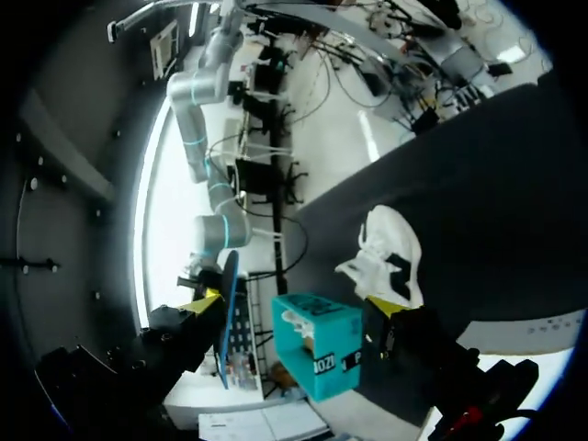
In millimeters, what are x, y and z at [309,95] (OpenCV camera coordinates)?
(198, -1930, 2384)

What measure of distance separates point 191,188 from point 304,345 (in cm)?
309.2

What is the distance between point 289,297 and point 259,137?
3.611 metres

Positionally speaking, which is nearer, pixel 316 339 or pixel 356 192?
pixel 316 339

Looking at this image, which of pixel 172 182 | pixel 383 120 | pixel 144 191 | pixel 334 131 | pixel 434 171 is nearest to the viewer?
pixel 434 171

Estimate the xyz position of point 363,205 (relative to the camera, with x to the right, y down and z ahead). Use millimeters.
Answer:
(184, -56, 503)

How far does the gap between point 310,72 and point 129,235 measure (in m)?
3.655

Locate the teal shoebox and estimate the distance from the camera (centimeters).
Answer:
(317,344), 41.9 centimeters

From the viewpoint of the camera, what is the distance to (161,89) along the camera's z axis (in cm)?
256.0

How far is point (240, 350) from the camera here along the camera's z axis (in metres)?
2.466

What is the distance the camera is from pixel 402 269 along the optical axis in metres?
0.325

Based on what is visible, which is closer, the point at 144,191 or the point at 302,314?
the point at 302,314

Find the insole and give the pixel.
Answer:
[228,311]

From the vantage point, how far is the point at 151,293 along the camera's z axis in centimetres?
244.6

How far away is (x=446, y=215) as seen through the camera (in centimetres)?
27.7

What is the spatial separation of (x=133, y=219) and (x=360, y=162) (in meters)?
3.002

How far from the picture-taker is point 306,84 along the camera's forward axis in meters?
2.436

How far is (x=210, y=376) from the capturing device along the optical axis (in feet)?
8.209

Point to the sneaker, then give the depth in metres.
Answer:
(390, 256), 0.341 metres

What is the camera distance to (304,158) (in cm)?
255.8
